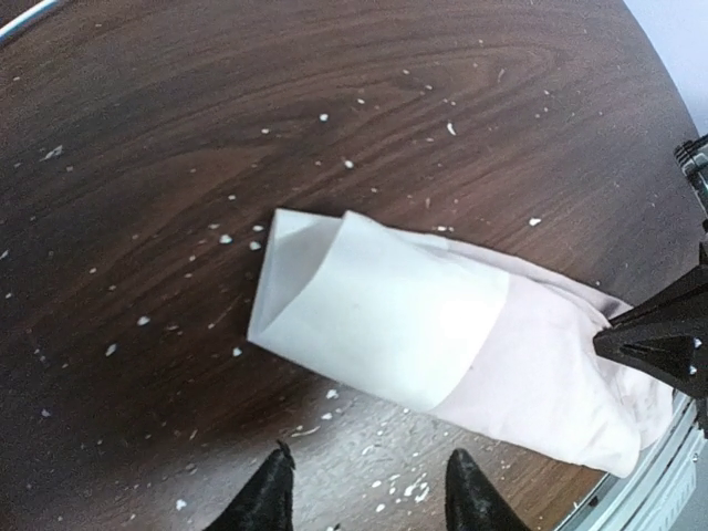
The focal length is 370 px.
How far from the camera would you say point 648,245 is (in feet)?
0.749

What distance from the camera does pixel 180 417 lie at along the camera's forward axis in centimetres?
12.8

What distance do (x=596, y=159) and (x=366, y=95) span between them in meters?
0.169

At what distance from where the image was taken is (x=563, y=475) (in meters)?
0.182

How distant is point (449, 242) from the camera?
0.551 ft

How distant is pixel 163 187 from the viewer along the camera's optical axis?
136 millimetres

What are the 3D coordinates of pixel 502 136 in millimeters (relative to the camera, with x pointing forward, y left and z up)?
(191, -78, 79)

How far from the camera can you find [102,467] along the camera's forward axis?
11.4 centimetres

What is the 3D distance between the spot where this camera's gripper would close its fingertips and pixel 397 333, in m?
0.049

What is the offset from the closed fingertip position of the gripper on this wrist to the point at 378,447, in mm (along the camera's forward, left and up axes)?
(57, -5, -23)

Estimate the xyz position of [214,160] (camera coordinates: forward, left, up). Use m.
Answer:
(0.143, 0.063, 0.048)

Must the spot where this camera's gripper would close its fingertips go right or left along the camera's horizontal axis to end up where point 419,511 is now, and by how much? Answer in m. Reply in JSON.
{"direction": "right", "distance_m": 0.026}

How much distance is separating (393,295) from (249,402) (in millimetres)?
71

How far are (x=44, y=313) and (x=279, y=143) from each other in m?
0.126

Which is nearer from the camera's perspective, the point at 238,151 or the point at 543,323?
the point at 238,151

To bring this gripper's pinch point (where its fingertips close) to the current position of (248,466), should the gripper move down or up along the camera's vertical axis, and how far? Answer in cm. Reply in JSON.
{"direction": "down", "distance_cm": 2.6}

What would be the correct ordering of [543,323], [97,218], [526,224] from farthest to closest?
[526,224]
[543,323]
[97,218]

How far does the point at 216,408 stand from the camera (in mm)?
133

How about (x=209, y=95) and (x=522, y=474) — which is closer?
(x=209, y=95)

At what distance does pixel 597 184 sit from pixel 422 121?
0.136 meters

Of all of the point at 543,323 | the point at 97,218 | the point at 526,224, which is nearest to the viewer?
the point at 97,218

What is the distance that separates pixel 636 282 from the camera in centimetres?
21.8

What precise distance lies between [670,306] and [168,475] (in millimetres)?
255

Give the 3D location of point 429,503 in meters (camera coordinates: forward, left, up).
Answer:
(0.155, -0.031, -0.110)

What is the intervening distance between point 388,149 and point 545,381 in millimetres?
136

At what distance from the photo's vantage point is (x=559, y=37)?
227mm

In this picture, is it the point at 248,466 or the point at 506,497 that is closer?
the point at 248,466
